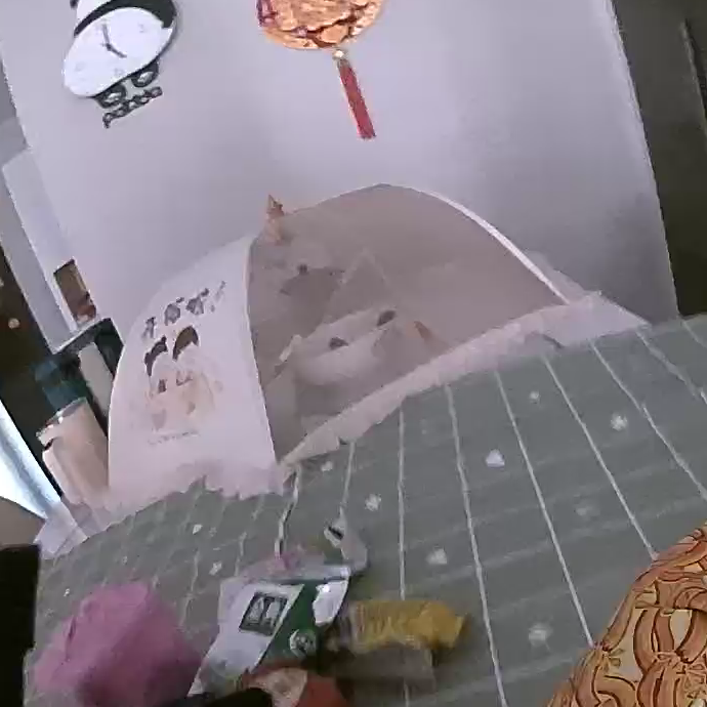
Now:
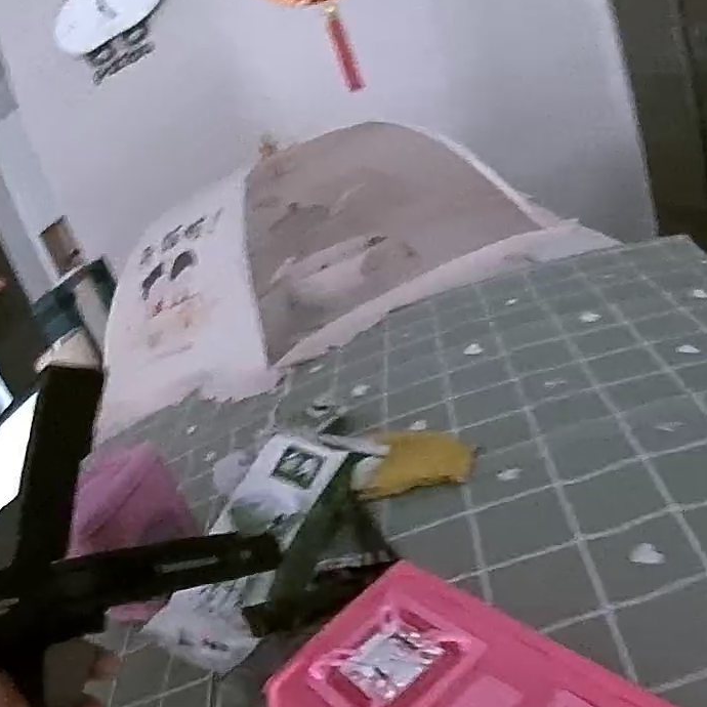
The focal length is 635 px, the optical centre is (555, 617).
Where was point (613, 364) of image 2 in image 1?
[647, 487]
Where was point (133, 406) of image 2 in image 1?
[137, 490]
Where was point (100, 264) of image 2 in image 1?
[107, 325]
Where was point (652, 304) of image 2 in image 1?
[685, 407]
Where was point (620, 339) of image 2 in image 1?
[654, 454]
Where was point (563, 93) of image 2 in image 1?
[577, 142]
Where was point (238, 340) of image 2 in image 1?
[243, 430]
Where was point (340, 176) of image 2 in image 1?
[350, 244]
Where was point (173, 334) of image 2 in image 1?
[177, 416]
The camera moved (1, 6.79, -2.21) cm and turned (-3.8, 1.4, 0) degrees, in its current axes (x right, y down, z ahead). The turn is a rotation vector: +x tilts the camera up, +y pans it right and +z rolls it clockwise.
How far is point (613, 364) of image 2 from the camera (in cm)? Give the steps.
Same point in image 1: (647, 487)
Lens distortion: too large to triangulate
Depth by eye ~ 42.0 cm
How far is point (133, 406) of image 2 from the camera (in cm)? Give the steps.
Same point in image 1: (137, 490)
Lens distortion: too large to triangulate
Depth by eye ~ 64.3 cm
